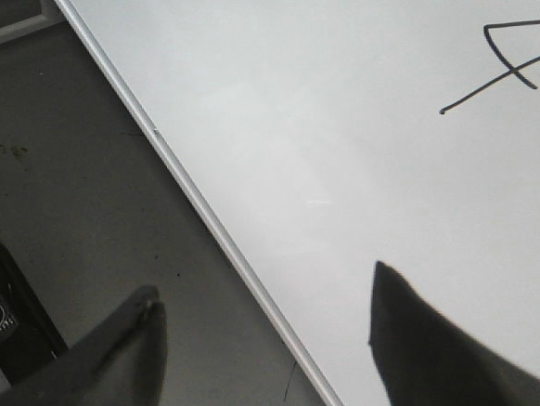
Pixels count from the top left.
- point [17, 163] depth estimate: 42.0 in
- lens-to-point [122, 282] distance: 41.8 in
- farthest of point [222, 31] and point [8, 141]: point [8, 141]
- distance from camera to point [407, 365]: 3.7 in
- point [333, 306] depth: 16.6 in
- point [59, 101] depth value: 44.6 in
- point [333, 306] distance from point [222, 31]: 10.5 in
